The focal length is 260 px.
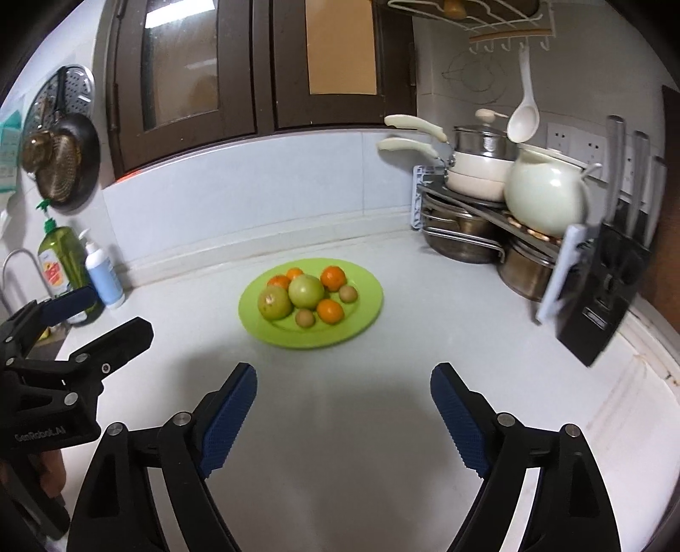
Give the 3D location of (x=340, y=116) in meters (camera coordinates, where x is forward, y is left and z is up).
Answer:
(0.506, 0.008, 0.405)

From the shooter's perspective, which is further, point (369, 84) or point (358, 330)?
point (369, 84)

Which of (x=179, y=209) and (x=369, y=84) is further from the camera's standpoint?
(x=369, y=84)

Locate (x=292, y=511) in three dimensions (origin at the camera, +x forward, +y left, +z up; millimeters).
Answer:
(164, 45, -191)

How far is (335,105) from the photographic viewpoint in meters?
0.488

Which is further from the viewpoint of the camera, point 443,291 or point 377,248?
point 377,248

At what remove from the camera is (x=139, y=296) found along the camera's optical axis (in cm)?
44.5

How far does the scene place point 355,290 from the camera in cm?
39.2

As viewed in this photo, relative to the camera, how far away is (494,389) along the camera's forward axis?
257 mm

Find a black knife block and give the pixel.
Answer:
[604, 293]

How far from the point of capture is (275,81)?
1.365 ft

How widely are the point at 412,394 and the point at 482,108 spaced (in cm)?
59.8

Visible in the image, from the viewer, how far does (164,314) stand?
15.52 inches

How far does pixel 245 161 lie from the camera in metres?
0.448

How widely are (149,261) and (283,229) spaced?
1.074ft

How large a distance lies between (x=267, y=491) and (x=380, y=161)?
61.0cm

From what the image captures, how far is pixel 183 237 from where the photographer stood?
48.4cm

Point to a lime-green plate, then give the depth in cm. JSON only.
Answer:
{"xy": [361, 323], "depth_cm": 33.9}

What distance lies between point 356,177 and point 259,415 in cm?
49.9
